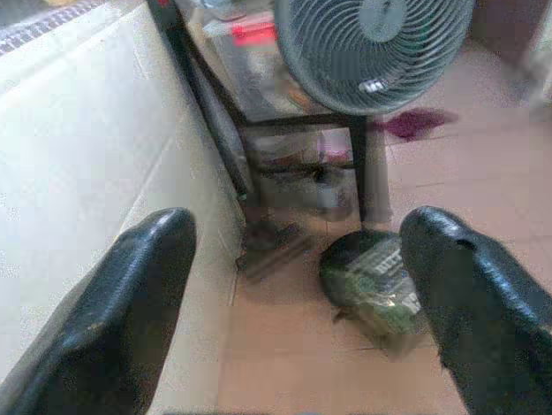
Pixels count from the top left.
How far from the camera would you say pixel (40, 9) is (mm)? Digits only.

465

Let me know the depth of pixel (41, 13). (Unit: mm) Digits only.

465

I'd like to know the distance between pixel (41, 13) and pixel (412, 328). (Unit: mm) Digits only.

782

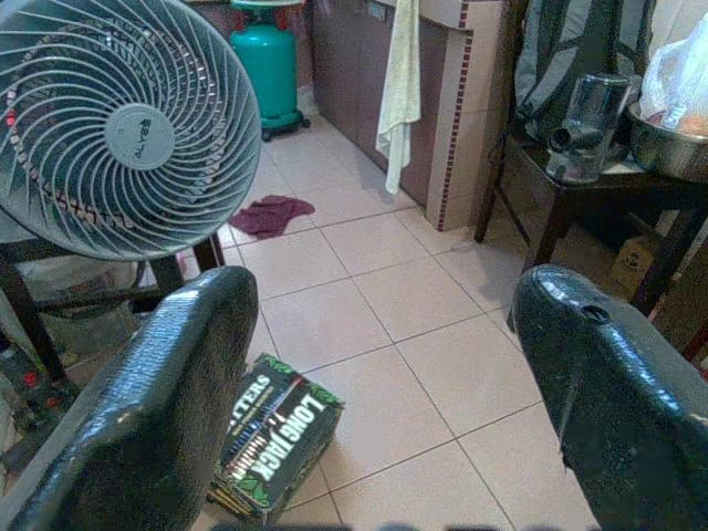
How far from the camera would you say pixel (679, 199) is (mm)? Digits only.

939

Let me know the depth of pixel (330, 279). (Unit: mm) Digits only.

1226

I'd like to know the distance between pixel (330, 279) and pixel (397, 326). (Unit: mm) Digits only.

237

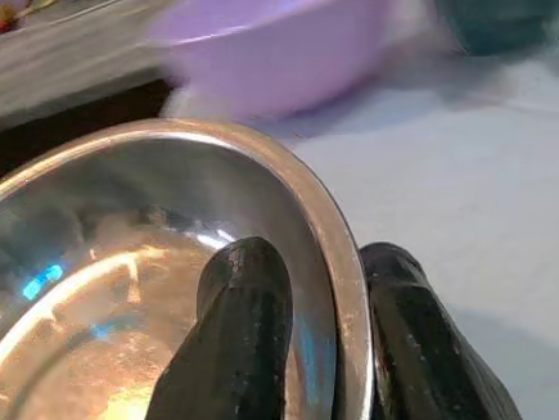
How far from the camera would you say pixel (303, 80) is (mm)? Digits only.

233

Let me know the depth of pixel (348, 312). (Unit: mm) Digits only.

76

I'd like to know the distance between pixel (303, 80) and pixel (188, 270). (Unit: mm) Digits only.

118

